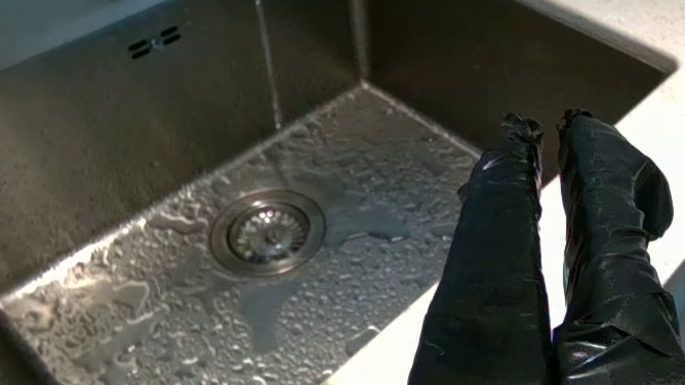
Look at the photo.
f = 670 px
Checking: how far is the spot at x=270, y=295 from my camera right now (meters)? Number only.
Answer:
0.650
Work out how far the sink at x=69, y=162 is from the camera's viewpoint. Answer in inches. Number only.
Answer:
25.4
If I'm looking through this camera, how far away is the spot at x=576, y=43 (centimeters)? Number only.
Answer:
57.2
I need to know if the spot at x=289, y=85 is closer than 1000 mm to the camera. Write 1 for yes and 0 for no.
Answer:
1
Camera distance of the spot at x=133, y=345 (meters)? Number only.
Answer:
0.625
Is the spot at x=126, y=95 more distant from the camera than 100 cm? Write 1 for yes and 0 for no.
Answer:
0
